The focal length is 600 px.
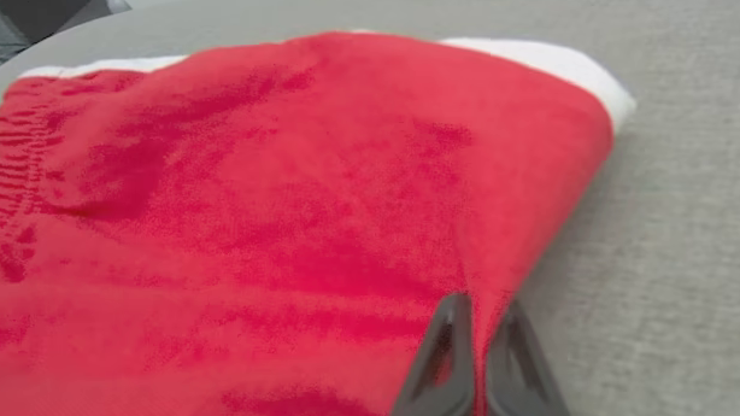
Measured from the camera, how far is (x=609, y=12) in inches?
8.26

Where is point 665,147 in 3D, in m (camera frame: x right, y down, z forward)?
(0.073, -0.016, 0.139)

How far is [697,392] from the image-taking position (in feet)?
0.300

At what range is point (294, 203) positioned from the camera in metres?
0.157

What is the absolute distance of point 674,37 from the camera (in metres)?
0.178

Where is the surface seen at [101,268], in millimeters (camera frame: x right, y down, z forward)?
(-72, 17, 176)

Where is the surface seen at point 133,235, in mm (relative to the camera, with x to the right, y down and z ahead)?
(-65, 8, 182)

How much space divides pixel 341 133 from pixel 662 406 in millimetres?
98

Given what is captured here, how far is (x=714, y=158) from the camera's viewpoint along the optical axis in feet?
0.426

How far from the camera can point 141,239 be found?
0.181 metres

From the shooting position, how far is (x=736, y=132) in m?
0.133

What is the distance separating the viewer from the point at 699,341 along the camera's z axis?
3.86 inches

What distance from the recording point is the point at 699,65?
16.1cm
